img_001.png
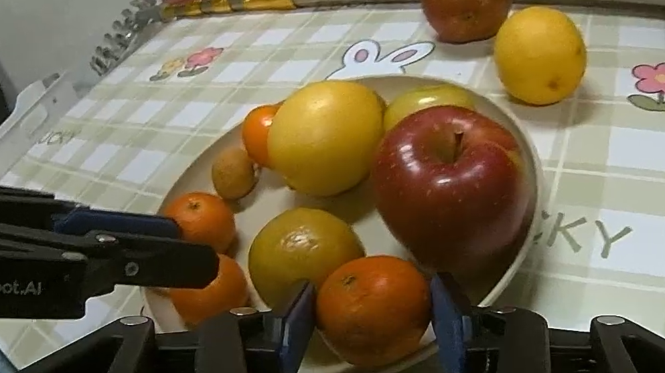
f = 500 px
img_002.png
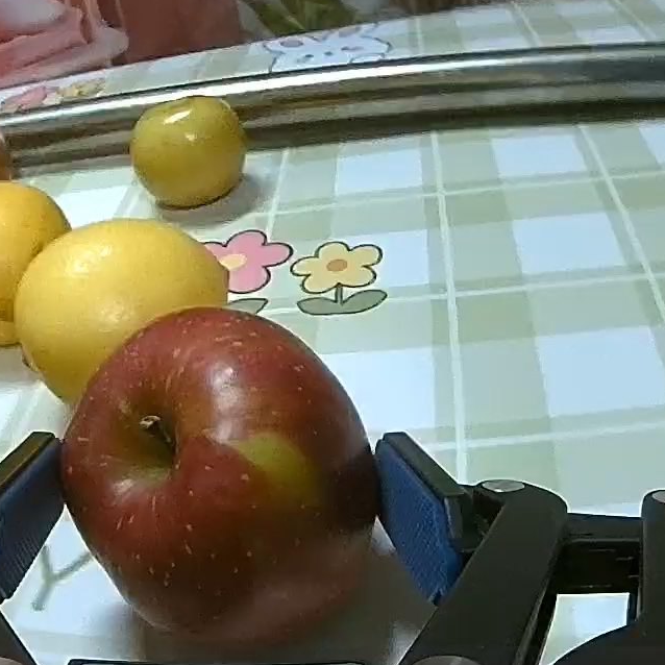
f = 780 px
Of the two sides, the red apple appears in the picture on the left.
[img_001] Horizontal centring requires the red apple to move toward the left.
